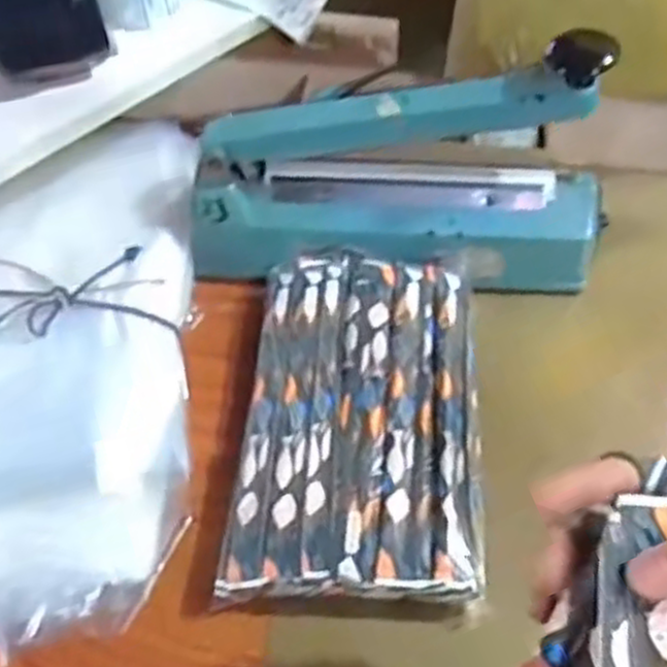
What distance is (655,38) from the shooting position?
60.8 centimetres

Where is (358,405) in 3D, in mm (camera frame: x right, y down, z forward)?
(16, 47, 518)

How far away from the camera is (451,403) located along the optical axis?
1.725ft

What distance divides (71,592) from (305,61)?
0.44 m

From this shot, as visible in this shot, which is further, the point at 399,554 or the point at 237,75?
the point at 237,75

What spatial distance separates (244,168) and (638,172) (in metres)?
0.37

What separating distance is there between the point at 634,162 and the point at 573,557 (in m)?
0.50

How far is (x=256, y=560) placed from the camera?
0.47 m

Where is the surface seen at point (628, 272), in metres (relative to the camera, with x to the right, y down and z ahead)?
(0.287, -0.059, 0.767)

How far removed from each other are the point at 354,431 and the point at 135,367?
0.16m

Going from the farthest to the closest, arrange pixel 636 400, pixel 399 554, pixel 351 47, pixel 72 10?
pixel 636 400 > pixel 351 47 > pixel 72 10 > pixel 399 554

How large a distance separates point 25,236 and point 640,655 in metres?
0.48

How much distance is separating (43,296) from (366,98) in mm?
261

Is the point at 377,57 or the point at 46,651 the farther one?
the point at 377,57

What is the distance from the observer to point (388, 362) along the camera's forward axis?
1.762ft

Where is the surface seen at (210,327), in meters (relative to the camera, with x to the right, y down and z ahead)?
(-0.094, -0.005, 0.617)

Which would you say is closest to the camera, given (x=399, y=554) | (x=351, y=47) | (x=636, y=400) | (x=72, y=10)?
(x=399, y=554)

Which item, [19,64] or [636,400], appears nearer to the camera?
[19,64]

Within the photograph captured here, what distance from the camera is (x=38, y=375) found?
536 millimetres

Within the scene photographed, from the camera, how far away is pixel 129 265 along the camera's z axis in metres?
0.58

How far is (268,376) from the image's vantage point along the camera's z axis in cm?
54.3

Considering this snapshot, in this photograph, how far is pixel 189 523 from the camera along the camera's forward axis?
515 millimetres

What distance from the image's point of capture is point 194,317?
0.61 metres
